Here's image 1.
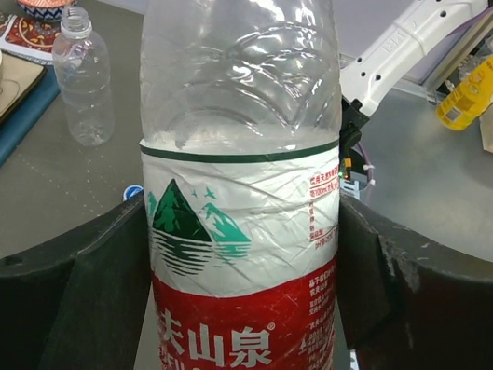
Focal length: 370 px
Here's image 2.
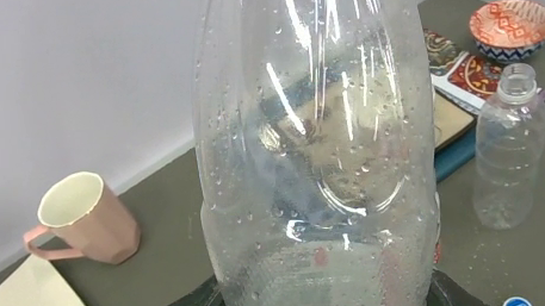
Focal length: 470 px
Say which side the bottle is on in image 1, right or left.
left
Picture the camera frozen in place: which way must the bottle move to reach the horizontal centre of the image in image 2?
left
